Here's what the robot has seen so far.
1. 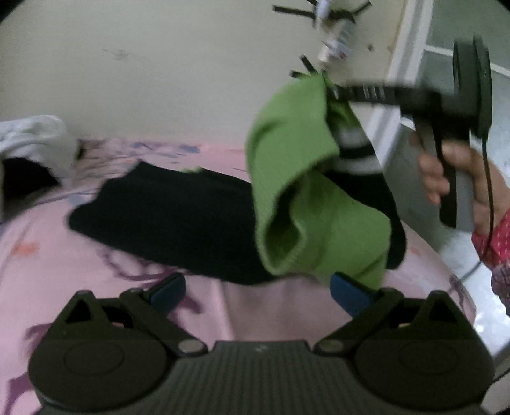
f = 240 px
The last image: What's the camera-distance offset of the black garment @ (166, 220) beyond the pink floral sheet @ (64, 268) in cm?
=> The black garment @ (166, 220) sits 9.3 cm further back.
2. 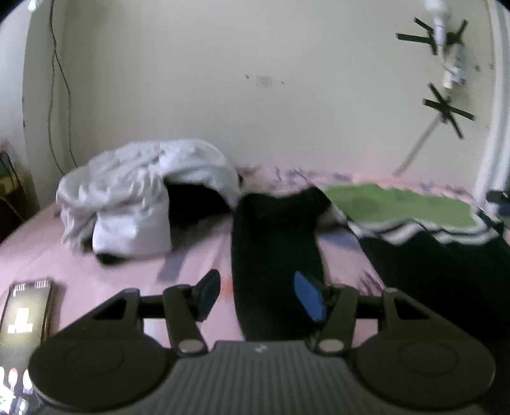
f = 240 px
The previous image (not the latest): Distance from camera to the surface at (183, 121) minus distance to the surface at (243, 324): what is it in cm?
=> It's 31.9 cm farther away.
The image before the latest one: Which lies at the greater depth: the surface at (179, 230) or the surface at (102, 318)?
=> That would be the surface at (179, 230).
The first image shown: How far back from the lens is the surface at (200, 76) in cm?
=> 46.8 cm from the camera.
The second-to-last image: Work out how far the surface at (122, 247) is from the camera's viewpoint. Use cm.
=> 22.1 cm.
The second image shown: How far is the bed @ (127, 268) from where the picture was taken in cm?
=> It's roughly 23.5 cm from the lens.
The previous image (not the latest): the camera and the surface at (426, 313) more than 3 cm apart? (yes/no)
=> yes
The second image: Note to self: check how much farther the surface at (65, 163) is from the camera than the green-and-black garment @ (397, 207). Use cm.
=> My estimate is 8.8 cm.
